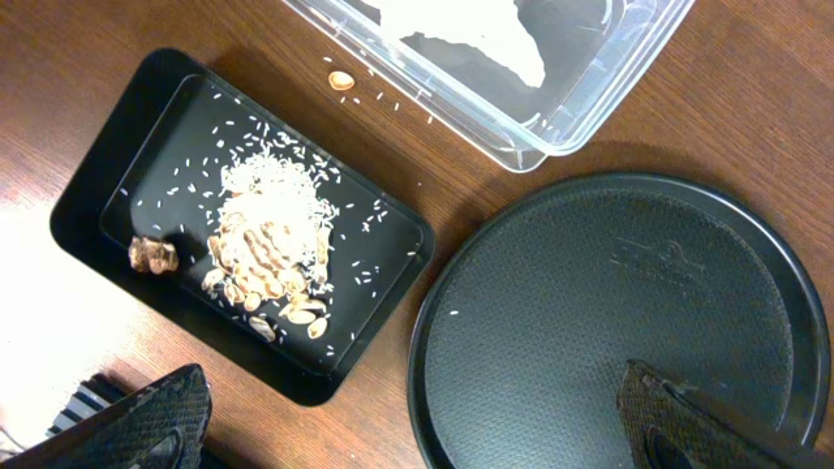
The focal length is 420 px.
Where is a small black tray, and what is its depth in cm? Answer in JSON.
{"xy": [177, 102], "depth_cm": 36.4}
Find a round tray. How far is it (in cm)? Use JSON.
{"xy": [627, 267], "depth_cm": 37.6}
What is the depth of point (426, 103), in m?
0.363
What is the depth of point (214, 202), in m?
0.372
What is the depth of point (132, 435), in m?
0.070
